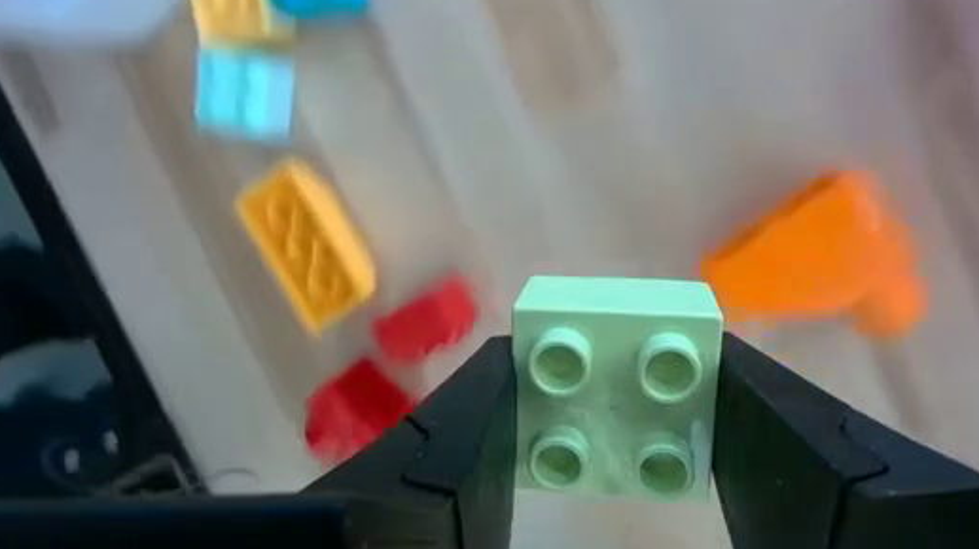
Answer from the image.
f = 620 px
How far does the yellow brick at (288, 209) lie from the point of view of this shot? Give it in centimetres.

~25.6cm

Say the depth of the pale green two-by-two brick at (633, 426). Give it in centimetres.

~9.6cm

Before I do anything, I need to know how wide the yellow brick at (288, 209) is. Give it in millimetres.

~37mm

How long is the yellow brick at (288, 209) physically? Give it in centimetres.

~6.5cm

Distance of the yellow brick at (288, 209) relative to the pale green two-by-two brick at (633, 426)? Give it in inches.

~8.2in

